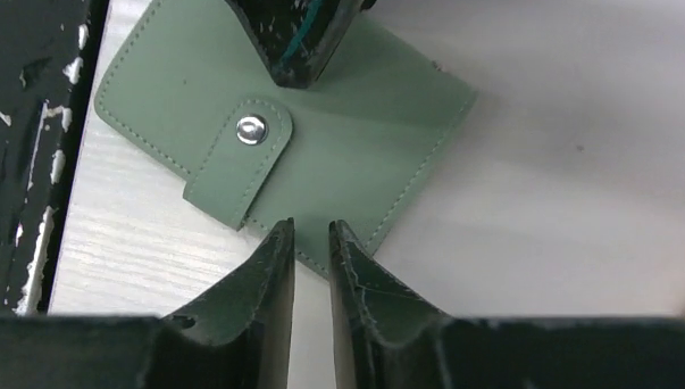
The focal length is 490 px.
Operator: Find the real distance, not the image one, between the surface at (594,295) and the surface at (477,51).
Robot: The segment joining the surface at (594,295) and the surface at (477,51) has a length of 9.3 cm.
Operator: what is distance of the surface at (502,146) to the camera
Robot: In camera coordinates, the surface at (502,146) has a depth of 17.3 cm.
Operator: How far do you reckon the surface at (502,146) is from the surface at (52,143)?
Robot: The 3D distance between the surface at (502,146) and the surface at (52,143) comes to 15.6 cm.
Operator: Give me the depth of the surface at (594,295).
Robot: In this image, the depth of the surface at (594,295) is roughly 17.5 cm.
